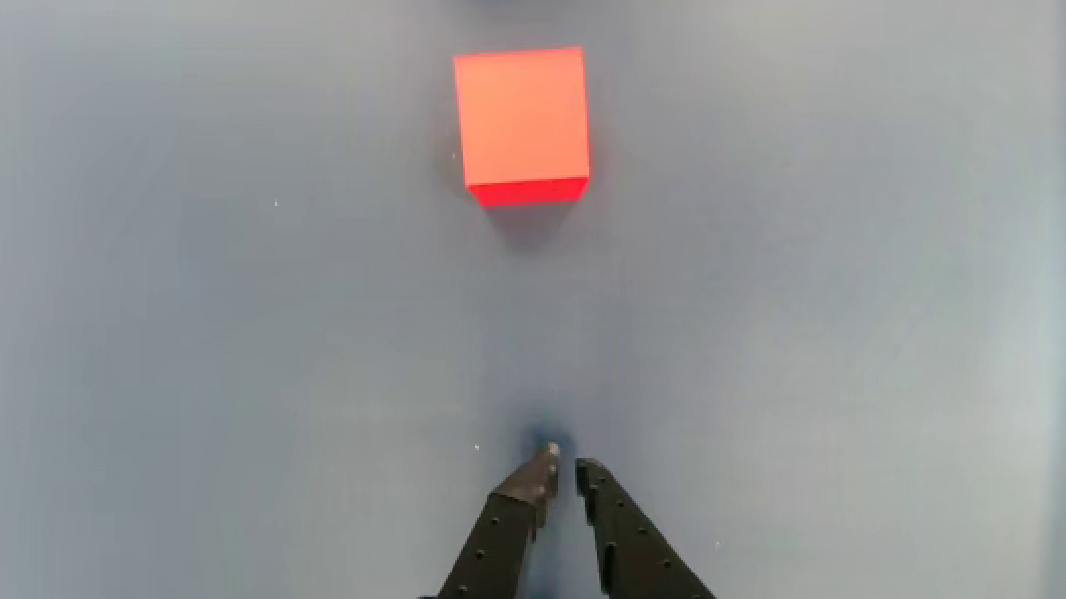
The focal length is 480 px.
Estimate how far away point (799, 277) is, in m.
0.156
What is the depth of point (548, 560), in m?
0.160
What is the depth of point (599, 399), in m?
0.156
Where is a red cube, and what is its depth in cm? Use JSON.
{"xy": [521, 120], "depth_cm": 11.5}
